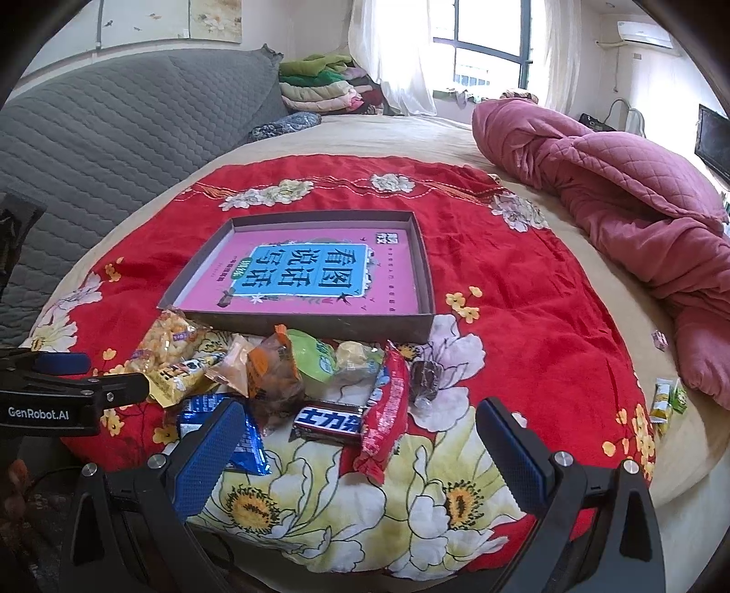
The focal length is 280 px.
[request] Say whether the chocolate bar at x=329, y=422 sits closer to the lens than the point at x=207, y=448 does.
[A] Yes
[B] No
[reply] [B]
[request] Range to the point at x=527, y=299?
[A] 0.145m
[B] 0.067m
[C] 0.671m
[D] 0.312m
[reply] [D]
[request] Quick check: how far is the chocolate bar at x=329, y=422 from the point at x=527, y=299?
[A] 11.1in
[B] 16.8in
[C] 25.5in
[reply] [A]
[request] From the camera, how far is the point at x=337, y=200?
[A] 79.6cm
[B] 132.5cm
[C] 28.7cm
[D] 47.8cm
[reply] [D]
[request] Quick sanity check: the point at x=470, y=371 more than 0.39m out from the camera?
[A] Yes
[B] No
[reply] [B]
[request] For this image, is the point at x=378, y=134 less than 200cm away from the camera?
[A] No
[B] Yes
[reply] [B]
